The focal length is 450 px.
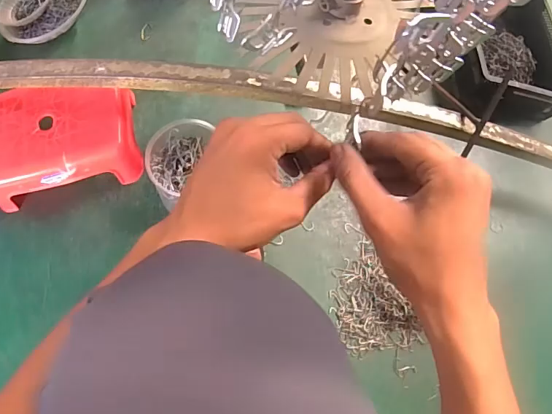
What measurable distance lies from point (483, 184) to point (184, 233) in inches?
7.66

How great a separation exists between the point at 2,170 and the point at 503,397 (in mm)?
642

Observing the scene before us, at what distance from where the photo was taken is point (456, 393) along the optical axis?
0.836 feet

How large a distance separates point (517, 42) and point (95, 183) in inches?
33.85

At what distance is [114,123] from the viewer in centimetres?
57.6

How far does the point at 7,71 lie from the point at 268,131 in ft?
1.454

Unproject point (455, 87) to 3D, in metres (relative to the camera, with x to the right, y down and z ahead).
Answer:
(0.337, -0.239, 0.792)

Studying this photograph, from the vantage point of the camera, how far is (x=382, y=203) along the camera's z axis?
10.40 inches

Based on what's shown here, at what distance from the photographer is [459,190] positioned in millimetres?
246

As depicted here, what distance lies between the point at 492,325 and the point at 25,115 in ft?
2.055

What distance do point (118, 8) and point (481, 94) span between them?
0.658 m

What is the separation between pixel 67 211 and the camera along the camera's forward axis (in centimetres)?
66.2

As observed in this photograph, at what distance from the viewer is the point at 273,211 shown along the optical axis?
297 millimetres

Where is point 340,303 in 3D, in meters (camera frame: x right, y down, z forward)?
(0.097, 0.144, 0.661)

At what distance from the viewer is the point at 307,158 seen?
0.373 meters

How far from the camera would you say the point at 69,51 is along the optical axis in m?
0.716

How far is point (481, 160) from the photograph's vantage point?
784 mm

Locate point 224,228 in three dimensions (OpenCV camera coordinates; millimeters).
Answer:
(-33, 13, 289)
